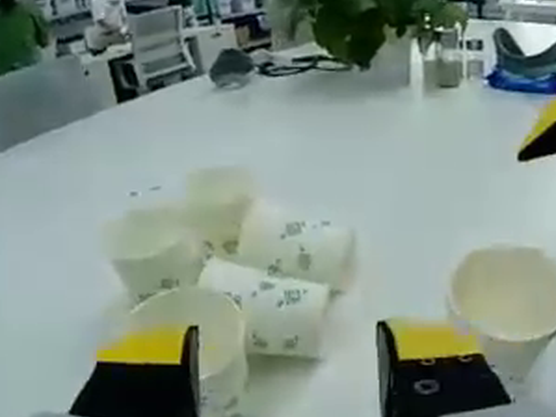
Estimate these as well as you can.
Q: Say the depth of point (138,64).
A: about 272.9 cm
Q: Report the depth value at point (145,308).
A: about 22.3 cm
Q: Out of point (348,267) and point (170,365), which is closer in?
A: point (170,365)
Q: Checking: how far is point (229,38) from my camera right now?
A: about 316.7 cm
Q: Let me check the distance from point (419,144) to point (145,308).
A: about 45.9 cm
